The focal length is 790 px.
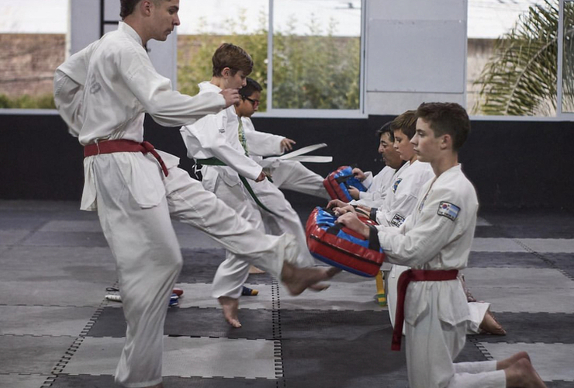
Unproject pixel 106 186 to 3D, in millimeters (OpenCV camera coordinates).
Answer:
(-761, -31, 3314)

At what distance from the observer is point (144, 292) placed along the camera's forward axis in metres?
3.27

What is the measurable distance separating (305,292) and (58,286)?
1.83 m

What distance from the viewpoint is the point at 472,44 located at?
10.7 m

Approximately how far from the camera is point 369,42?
33.7ft

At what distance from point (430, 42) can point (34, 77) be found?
214 inches

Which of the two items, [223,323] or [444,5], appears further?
[444,5]

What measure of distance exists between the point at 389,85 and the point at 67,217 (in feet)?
14.6

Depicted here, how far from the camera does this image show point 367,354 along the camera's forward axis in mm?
4234

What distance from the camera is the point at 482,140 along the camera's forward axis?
34.9 ft

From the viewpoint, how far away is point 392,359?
4148 millimetres

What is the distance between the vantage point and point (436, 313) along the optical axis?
3.07 m

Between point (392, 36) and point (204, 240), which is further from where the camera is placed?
point (392, 36)

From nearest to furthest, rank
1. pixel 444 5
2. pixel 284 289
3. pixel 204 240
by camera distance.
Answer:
pixel 284 289
pixel 204 240
pixel 444 5

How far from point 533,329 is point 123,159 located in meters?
2.80

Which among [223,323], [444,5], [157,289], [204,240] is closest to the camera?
[157,289]

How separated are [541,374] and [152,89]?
92.5 inches

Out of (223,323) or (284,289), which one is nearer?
(223,323)

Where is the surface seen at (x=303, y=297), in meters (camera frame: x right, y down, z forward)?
(0.12, 0.73, 5.54)

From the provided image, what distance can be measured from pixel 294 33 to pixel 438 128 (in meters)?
7.67

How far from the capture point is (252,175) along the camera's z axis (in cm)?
454

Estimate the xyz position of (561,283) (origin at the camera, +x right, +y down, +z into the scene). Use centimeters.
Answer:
(213, 70, 609)

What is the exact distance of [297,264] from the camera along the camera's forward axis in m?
3.36
